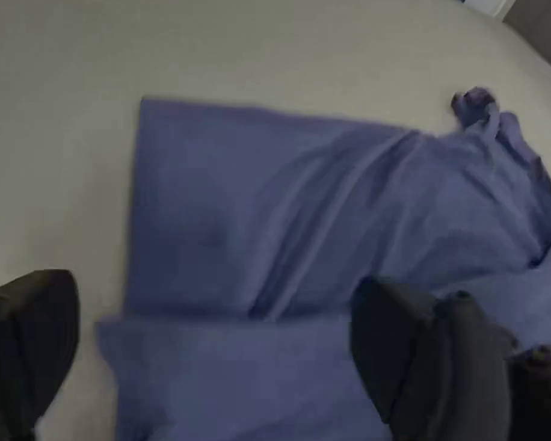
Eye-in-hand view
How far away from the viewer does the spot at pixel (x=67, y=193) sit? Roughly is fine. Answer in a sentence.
Judging by eye, the spot at pixel (x=67, y=193) is 9 inches from the camera.
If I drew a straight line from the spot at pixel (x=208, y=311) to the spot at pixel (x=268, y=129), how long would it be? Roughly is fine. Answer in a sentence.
The actual distance between the spot at pixel (x=208, y=311) and the spot at pixel (x=268, y=129) is close to 7 inches.
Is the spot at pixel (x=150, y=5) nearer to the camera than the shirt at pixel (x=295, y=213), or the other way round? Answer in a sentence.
Between the shirt at pixel (x=295, y=213) and the spot at pixel (x=150, y=5), the lens is nearest to the shirt at pixel (x=295, y=213).
